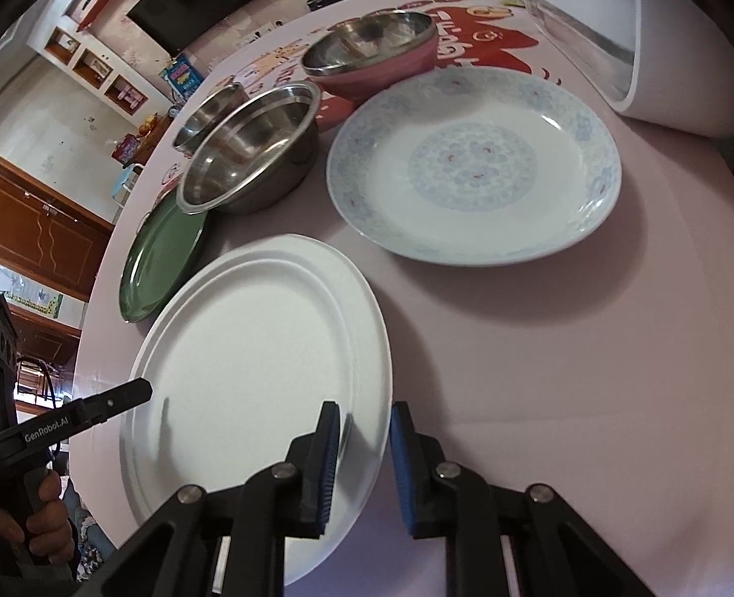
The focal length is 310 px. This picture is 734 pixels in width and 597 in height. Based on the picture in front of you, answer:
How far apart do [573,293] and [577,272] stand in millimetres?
13

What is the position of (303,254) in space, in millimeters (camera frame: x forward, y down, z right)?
(175, -25, -36)

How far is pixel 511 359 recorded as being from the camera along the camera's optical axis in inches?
5.41

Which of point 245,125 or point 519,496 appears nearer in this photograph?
point 519,496

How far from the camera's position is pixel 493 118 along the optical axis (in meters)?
0.187

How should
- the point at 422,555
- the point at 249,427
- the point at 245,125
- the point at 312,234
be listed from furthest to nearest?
the point at 245,125 → the point at 312,234 → the point at 249,427 → the point at 422,555

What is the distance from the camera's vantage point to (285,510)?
61mm

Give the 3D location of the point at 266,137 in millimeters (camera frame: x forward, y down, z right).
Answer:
(274, -165, -100)

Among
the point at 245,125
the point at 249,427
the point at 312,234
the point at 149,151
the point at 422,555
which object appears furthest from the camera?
the point at 149,151

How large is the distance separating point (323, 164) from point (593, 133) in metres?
0.205

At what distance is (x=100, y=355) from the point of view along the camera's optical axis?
0.316 meters

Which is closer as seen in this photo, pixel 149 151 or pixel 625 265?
pixel 625 265

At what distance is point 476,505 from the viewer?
5.6 cm

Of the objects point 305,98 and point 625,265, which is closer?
point 625,265

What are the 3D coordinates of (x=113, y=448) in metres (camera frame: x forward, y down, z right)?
(0.240, 0.165, -0.299)

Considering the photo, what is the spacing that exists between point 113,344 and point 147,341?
18.0 cm

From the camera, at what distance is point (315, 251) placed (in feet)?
0.566

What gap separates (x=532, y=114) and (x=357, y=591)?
324 millimetres

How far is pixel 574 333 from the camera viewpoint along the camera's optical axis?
129 mm

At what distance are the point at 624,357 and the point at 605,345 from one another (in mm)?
13

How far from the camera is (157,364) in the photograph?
0.206 m

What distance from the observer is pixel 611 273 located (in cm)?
13.0

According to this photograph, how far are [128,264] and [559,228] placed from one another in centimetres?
43.4
